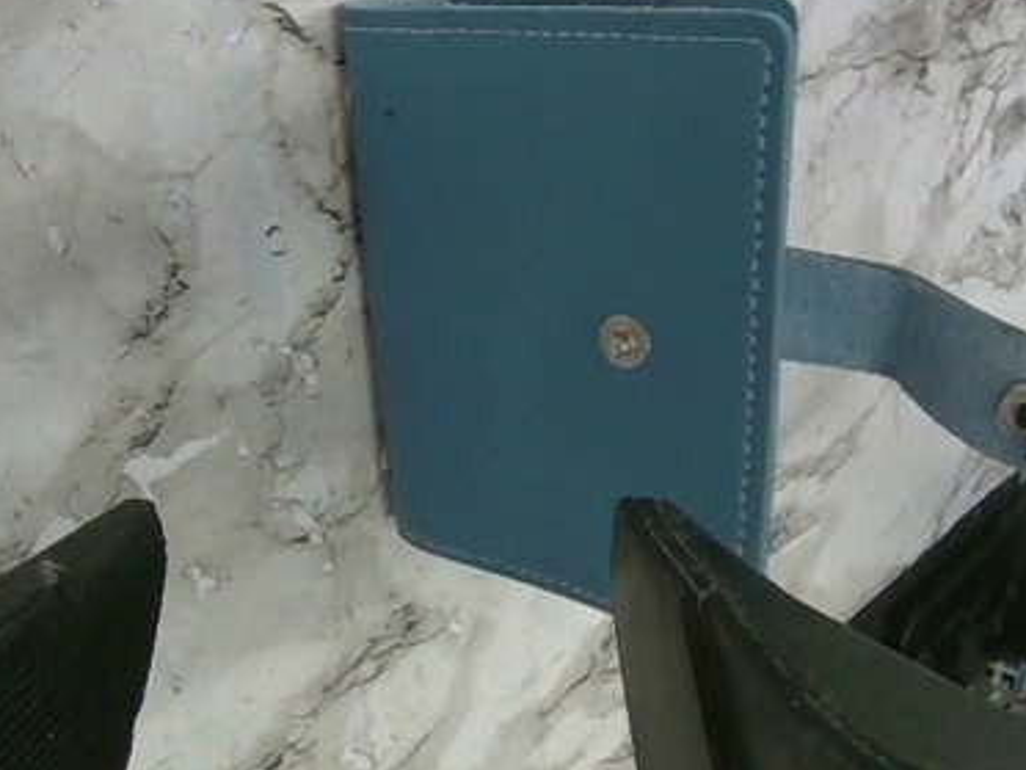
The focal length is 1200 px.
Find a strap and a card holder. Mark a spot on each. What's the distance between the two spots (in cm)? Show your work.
Strap: at (892, 318), depth ≈ 18.1 cm
Card holder: at (558, 291), depth ≈ 19.6 cm
Difference across the image ≈ 5.0 cm
Depth difference = 19.6 - 18.1 = 1.5 cm
Total distance = √(difference across the image² + depth difference²) = √(5.0² + 1.5²) = 5.2 cm
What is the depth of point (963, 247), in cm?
40.1
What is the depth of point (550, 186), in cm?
18.8
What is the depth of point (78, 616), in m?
0.11
